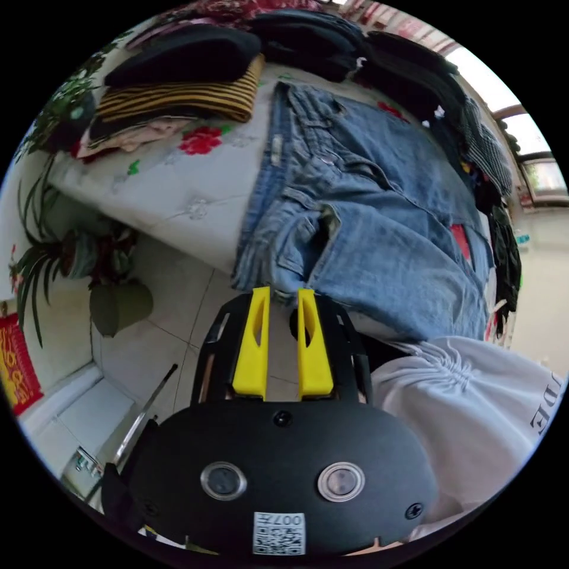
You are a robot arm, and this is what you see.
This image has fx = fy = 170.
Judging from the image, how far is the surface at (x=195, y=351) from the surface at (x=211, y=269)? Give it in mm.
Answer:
~534 millimetres
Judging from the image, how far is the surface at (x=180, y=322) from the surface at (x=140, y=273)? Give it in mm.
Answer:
~439 millimetres
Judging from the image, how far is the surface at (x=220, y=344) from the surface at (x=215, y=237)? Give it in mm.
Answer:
~178 millimetres
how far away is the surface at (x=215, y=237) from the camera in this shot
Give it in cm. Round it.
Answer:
~21 centimetres
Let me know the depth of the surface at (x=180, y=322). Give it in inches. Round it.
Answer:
~36 inches
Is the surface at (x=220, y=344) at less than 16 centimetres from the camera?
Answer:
Yes
